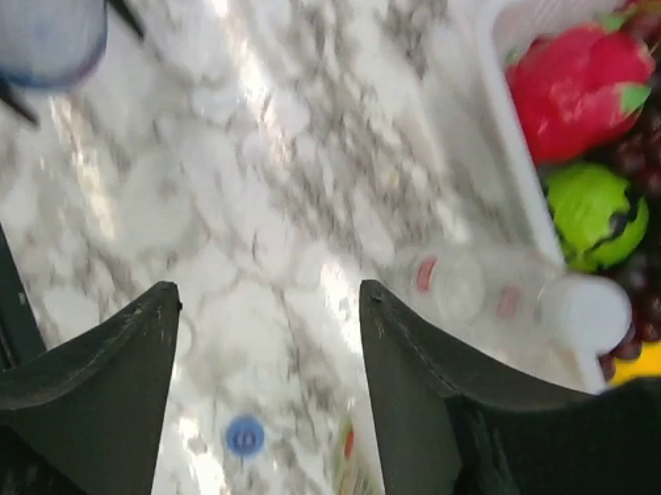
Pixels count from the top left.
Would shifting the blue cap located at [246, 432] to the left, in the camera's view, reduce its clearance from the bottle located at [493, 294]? no
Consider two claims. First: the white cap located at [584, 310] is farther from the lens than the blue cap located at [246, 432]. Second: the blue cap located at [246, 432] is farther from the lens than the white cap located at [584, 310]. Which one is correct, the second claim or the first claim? the second claim
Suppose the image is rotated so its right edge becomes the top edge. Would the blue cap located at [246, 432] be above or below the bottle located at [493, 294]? below
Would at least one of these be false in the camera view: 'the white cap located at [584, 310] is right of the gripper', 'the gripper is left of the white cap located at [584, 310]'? no
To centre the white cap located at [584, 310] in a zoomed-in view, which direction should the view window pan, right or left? right
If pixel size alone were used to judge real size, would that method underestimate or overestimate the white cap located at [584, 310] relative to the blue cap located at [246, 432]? overestimate
